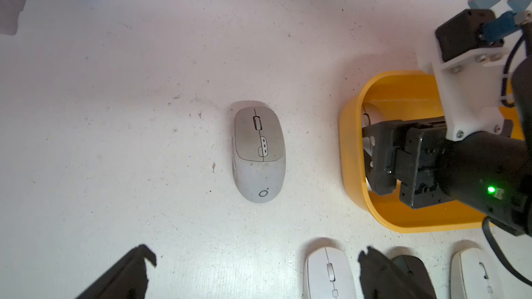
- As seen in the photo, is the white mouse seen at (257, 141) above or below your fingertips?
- Above.
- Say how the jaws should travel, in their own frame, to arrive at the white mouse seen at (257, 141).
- Right: 0.6 centimeters, then down: 3.7 centimeters, then forward: 16.6 centimeters.
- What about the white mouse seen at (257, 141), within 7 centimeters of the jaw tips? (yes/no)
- No.
